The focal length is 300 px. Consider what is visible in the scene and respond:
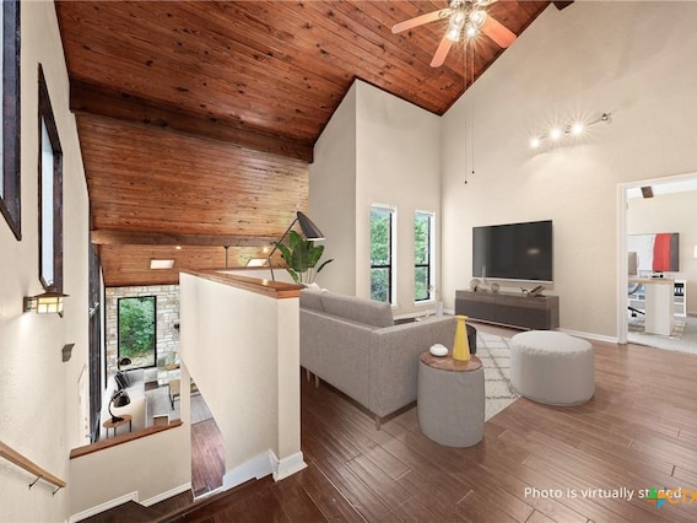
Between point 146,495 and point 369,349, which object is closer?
point 369,349

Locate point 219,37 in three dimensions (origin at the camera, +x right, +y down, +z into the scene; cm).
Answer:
(-158, -274, 372)

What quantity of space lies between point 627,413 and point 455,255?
4.21 m

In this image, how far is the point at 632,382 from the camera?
2.91 meters

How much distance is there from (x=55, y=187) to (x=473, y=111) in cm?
650

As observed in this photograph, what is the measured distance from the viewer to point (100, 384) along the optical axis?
672 centimetres

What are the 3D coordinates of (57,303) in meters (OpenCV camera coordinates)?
(-1.72, 0.25, 1.83)

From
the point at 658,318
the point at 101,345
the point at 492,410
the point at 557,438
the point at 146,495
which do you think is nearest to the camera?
the point at 557,438

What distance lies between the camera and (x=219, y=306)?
2.99 metres

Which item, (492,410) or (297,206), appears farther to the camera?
(297,206)

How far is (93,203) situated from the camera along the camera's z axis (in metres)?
5.12

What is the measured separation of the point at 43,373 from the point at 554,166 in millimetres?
6492

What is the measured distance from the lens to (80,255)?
13.5 ft

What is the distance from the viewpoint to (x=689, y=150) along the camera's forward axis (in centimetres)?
363

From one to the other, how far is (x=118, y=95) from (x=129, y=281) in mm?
5093

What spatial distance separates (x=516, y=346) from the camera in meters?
2.75

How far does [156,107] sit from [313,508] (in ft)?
16.4

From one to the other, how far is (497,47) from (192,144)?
5577 millimetres

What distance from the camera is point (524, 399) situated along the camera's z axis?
264 cm

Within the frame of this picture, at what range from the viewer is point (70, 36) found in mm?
3339

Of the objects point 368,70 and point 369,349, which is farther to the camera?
point 368,70

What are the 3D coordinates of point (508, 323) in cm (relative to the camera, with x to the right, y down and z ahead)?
(273, 105, 503)

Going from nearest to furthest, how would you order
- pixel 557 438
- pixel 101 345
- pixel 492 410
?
pixel 557 438 → pixel 492 410 → pixel 101 345
